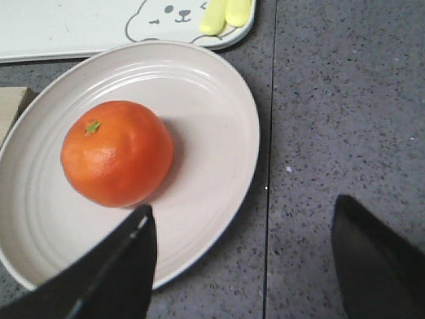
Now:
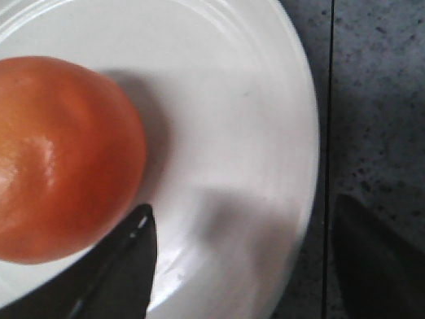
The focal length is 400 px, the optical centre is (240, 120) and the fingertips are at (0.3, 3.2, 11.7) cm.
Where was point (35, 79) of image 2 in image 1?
[125, 108]
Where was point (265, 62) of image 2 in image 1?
[235, 108]
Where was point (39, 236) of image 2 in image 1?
[124, 178]
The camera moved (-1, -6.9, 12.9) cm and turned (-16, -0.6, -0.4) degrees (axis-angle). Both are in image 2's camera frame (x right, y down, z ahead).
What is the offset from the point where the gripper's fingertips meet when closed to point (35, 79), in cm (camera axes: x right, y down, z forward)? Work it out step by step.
Match in image 1: (125, 108)
Lens distortion: small
Corrected for the turn = (125, 108) rotated by (16, 0.6, 0.4) degrees = (124, -8)
Disparity in x = 124 - 35 = 89 px
Pixels from centre = 124 - 240 = -116 px
Depth = (focal length * move right - pixels from centre * move ahead) / disparity = (400 * (-1) - (-116) * 12.9) / 89 = (-400 - (-1496.4)) / 89 = 1096.4 / 89 = 12.3 cm
Right of the camera = (x - centre x) * depth / focal length = (35 - 240) * 12.3 / 400 = -6.3 cm
Down from the camera = (y - centre y) * depth / focal length = (79 - 120) * 12.3 / 400 = -1.3 cm
From the fingertips = (right, down, depth) - fingertips = (-6.3, -1.3, 12.3) - (0.3, 3.2, 11.7) = (-6.6, -4.5, 0.6) cm
Would closing now pinch that exact spot? no
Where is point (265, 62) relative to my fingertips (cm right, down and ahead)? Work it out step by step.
Match in image 1: (235, 108)
Lens distortion: small
Corrected for the turn = (235, 108) rotated by (16, 0.6, 0.4) degrees = (240, -8)
Disparity in y = -8 - 62 = -70 px
Pixels from centre = -8 - 120 = -128 px
Depth = (focal length * move down - pixels from centre * move ahead) / disparity = (400 * (-6.9) - (-128) * 12.9) / (-70) = (-2760 - (-1651.2)) / (-70) = -1108.8 / (-70) = 15.8 cm
Right of the camera = (x - centre x) * depth / focal length = (265 - 240) * 15.8 / 400 = 1.0 cm
Down from the camera = (y - centre y) * depth / focal length = (62 - 120) * 15.8 / 400 = -2.3 cm
From the fingertips = (right, down, depth) - fingertips = (1.0, -2.3, 15.8) - (0.3, 3.2, 11.7) = (0.7, -5.5, 4.1) cm
Would closing now pinch that exact spot? no
